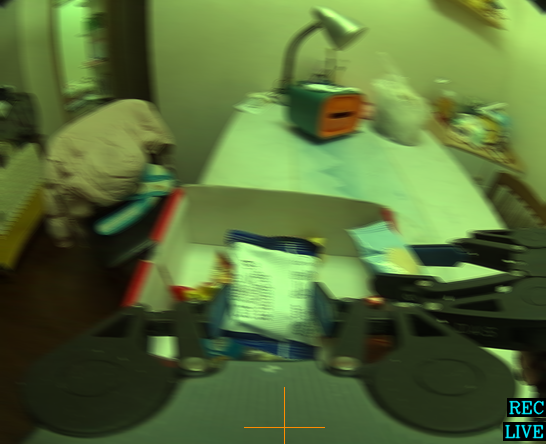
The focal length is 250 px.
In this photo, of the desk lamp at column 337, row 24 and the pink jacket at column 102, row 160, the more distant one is the pink jacket.
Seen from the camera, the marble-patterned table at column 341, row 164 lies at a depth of 0.589m.
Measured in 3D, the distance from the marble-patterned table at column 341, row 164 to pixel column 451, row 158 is 0.505m.
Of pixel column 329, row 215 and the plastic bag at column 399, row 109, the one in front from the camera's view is pixel column 329, row 215.
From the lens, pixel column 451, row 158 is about 0.722m away.
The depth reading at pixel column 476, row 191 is 0.583m.
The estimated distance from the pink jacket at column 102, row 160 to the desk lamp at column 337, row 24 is 0.884m.
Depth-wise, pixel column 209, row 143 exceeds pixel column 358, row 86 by 0.253m.
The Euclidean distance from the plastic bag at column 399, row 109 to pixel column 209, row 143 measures 0.902m.
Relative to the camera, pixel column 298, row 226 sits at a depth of 0.349m.
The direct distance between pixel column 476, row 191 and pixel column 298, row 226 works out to 0.640m.
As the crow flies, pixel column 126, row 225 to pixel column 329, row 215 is 0.737m.
